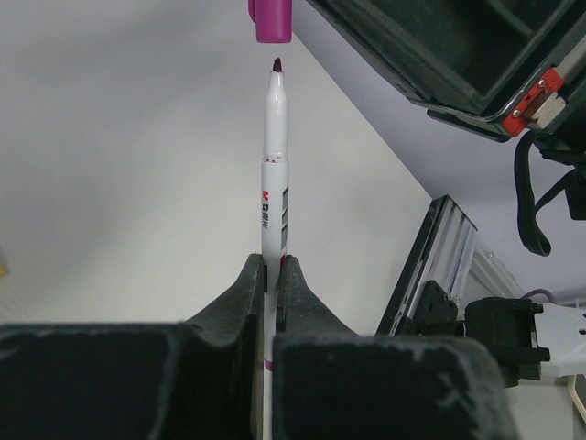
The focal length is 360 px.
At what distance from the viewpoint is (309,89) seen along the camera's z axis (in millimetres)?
526

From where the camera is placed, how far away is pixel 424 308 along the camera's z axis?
19.46 inches

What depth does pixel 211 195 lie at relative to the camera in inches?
14.76

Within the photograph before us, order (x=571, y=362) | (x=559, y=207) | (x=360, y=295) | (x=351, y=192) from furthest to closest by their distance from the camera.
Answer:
(x=559, y=207) > (x=351, y=192) > (x=360, y=295) > (x=571, y=362)

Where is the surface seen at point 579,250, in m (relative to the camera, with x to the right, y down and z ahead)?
(0.483, 0.047, 0.596)

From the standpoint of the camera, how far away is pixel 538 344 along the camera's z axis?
34.5 centimetres

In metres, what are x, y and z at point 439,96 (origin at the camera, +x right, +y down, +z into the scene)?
(0.048, -0.041, 0.117)

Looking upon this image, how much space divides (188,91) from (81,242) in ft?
0.67

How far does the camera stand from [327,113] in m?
0.53

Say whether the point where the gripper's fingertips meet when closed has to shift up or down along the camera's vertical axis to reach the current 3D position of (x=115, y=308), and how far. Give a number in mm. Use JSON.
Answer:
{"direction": "down", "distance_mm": 51}

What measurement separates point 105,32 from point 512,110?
0.40 metres

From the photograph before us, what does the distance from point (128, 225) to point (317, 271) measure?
21.1 cm

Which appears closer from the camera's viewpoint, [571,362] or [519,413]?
[571,362]

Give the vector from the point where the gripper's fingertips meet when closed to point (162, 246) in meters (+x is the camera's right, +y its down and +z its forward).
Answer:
(-0.120, 0.003, 0.178)

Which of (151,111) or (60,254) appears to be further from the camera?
(151,111)

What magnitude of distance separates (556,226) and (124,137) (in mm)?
653

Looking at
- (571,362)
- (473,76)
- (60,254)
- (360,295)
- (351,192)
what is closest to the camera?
(473,76)

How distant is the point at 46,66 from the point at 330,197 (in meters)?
0.33

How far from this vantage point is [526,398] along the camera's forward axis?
59.1 centimetres

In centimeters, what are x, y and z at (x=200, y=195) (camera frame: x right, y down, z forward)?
(-9.4, -2.7, 36.7)

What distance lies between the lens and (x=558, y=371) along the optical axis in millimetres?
336

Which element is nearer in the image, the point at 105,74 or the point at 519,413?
the point at 105,74

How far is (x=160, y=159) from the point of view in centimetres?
35.5

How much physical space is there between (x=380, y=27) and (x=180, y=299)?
282 millimetres

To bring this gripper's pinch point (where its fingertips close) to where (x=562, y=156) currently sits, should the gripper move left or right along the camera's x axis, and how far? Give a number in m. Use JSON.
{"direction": "right", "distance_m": 0.119}

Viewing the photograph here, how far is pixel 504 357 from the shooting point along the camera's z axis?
1.157ft

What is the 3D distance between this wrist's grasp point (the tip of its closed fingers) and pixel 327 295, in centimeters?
28.2
